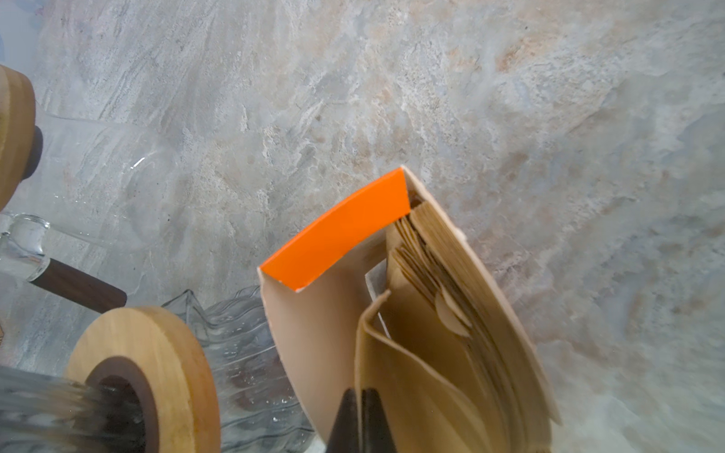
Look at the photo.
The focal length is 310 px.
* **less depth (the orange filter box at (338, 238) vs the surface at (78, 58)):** the orange filter box at (338, 238)
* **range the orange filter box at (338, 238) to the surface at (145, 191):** 32 centimeters
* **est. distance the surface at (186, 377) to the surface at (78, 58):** 54 centimeters
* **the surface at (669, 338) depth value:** 14 centimeters
